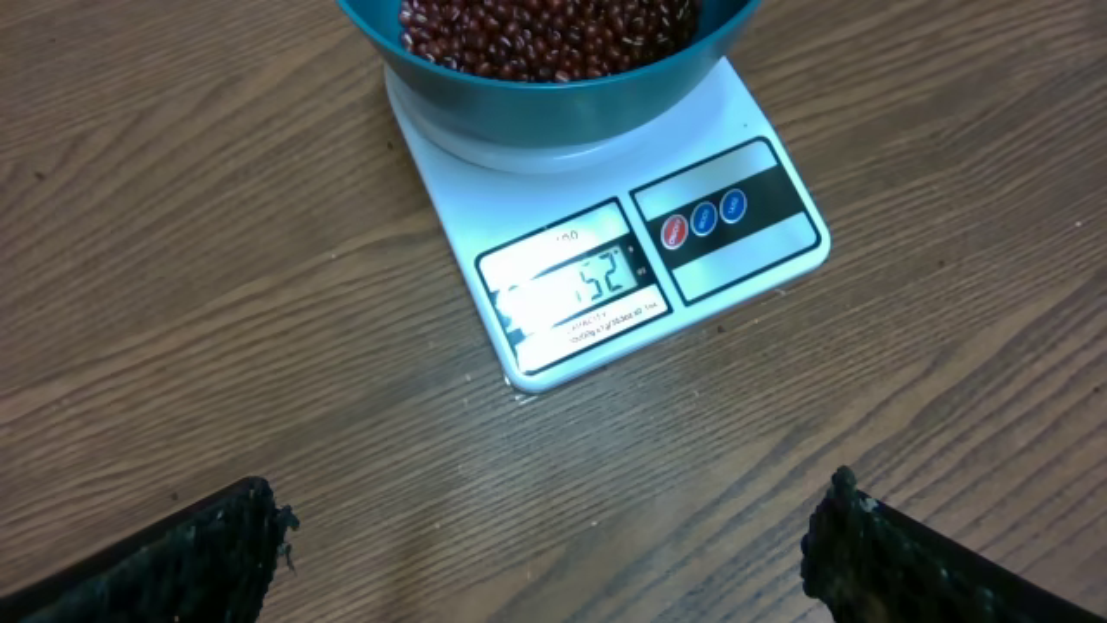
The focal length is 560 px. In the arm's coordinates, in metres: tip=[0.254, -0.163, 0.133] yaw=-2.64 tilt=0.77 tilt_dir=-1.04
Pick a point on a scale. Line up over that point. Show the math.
Scale: pixel (620, 234)
Spot straight below the gripper: (562, 503)
Gap right in the picture ≈ 0.024 m
Gap up in the picture ≈ 0.109 m
Picture right, in the arm's axes = (cos(yaw), sin(yaw)) = (cos(-2.64), sin(-2.64)) = (-0.877, -0.481)
Picture up, in the arm's axes = (-sin(yaw), cos(yaw)) = (0.481, -0.877)
Move = gap right × picture right + gap up × picture up = 0.024 × (-0.877, -0.481) + 0.109 × (0.481, -0.877) = (0.031, -0.107) m
Goal = tip + move = (0.254, -0.163) + (0.031, -0.107) = (0.285, -0.270) m
Length of the move = √(0.031² + (-0.107)²) = 0.111 m
Already lined up (within 0.02 m)? 0.111 ≥ 0.02, so no
